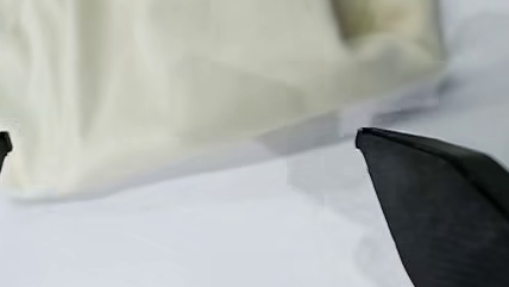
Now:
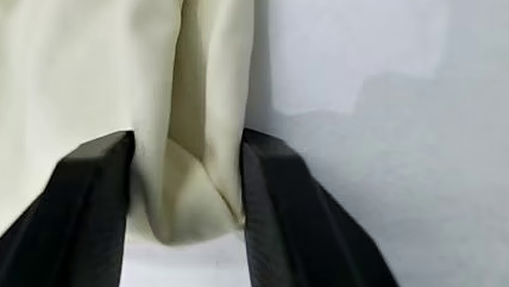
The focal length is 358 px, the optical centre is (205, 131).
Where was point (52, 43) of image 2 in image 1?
[151, 32]
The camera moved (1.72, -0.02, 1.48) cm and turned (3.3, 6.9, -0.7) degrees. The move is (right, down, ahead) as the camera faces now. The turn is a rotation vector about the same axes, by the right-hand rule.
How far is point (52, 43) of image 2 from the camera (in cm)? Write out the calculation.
Match in image 1: (151, 32)
Lens distortion: small
Without the rotation = (151, 32) rotated by (-3.3, -6.9, 0.7) degrees = (108, 51)
Parallax in x = 108 - 52 = 56 px
Pixels from centre = 108 - 205 = -97 px
Depth = (focal length × move right - pixels from centre × move ahead) / parallax = (358 × 1.72 - (-97) × 1.48) / 56 = (615.76 - (-143.56)) / 56 = 759.32 / 56 = 13.6 cm
